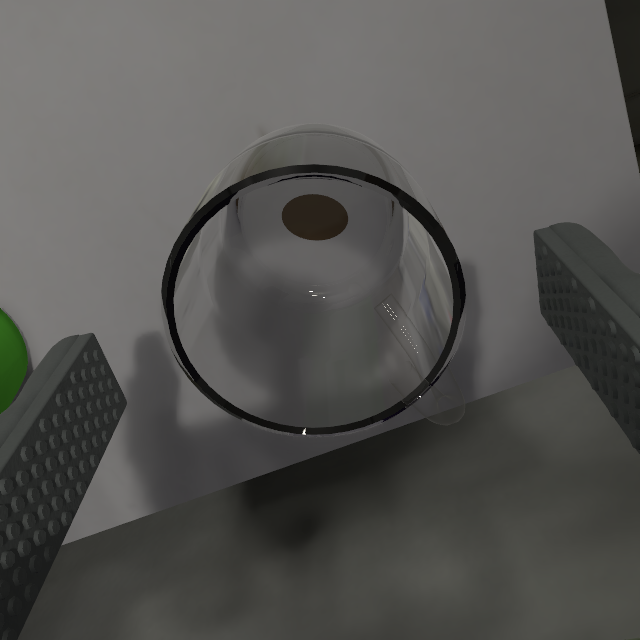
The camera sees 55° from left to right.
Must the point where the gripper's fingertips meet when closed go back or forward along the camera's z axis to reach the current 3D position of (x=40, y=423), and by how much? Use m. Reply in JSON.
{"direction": "back", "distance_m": 0.028}

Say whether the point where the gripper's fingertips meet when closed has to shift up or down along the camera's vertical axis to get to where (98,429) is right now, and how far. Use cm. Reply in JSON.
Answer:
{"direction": "down", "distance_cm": 2.4}

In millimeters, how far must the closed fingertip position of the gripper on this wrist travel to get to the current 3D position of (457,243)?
92

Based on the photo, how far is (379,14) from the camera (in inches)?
7.22

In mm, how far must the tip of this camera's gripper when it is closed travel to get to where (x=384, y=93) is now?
90

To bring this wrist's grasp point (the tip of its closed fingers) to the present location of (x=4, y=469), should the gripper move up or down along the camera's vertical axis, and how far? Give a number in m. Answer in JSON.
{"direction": "down", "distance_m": 0.025}

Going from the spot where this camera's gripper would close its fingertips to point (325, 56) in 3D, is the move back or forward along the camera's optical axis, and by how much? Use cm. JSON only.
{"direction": "forward", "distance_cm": 4.2}

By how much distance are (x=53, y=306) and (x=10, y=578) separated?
5.72 inches

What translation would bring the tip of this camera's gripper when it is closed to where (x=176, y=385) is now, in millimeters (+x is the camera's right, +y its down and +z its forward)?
(-57, 26, 100)

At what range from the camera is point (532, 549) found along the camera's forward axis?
1.446 feet

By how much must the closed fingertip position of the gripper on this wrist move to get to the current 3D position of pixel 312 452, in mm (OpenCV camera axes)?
(-2, 56, 116)

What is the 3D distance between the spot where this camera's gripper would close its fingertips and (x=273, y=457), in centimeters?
13.2

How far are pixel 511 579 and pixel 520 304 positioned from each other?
280mm

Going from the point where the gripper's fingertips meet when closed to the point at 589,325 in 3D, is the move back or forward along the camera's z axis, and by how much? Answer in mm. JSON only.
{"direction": "back", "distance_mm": 37}

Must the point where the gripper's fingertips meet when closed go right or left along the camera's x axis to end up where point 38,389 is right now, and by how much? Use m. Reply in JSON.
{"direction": "left", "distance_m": 0.057}

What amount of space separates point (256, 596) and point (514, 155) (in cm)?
43.8

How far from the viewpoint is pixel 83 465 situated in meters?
0.129

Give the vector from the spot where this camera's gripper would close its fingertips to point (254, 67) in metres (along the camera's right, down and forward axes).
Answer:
(-0.019, -0.079, 0.044)

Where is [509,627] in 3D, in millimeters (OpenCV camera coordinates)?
(124, 202, 400)

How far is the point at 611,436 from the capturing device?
495mm
